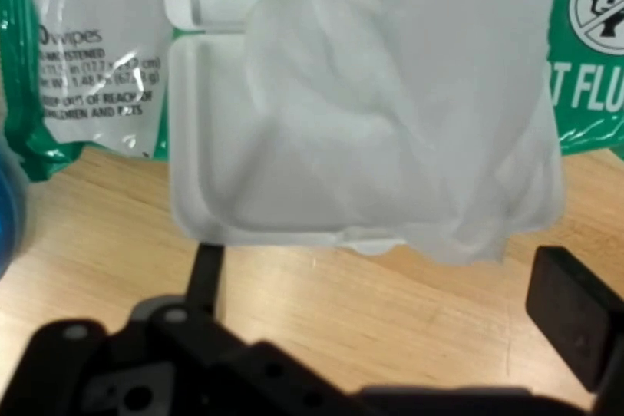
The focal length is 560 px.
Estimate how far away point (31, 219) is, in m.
0.243
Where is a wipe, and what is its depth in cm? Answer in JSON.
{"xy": [397, 37], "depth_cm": 13.8}
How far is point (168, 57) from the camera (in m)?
0.160
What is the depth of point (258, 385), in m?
0.087
